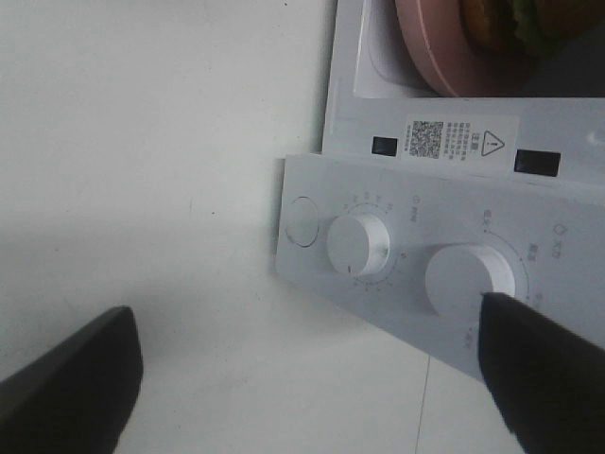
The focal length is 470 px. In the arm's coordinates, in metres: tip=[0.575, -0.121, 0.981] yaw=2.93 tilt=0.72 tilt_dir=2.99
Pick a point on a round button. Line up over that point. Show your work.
Round button: at (302, 220)
Where the gripper would land: (49, 174)
Gap right in the picture ≈ 0.133 m
Gap up in the picture ≈ -0.041 m
Picture right, in the arm's axes = (cos(yaw), sin(yaw)) = (cos(2.93), sin(2.93)) = (-0.978, 0.210)
Picture up, in the arm's axes = (-sin(yaw), cos(yaw)) = (-0.210, -0.978)
Move = gap right × picture right + gap up × picture up = 0.133 × (-0.978, 0.210) + (-0.041) × (-0.210, -0.978) = (-0.121, 0.068) m
Target = tip + move = (0.575, -0.121) + (-0.121, 0.068) = (0.454, -0.053) m
Distance to move = √((-0.121)² + 0.068²) = 0.139 m
Lined up before moving (within 0.02 m)? 0.139 ≥ 0.02, so no
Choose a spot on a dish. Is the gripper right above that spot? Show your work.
Dish: at (430, 47)
Where the gripper would land: (49, 174)
Gap right in the picture ≈ 0.220 m
Gap up in the picture ≈ 0.070 m
Picture right, in the arm's axes = (cos(yaw), sin(yaw)) = (cos(2.93), sin(2.93)) = (-0.978, 0.210)
Picture up, in the arm's axes = (-sin(yaw), cos(yaw)) = (-0.210, -0.978)
Move = gap right × picture right + gap up × picture up = 0.220 × (-0.978, 0.210) + 0.070 × (-0.210, -0.978) = (-0.230, -0.022) m
Target = tip + move = (0.575, -0.121) + (-0.230, -0.022) = (0.345, -0.143) m
Distance to move = √((-0.230)² + (-0.022)²) = 0.231 m
Lined up (within 0.02 m)? 0.231 ≥ 0.02, so no
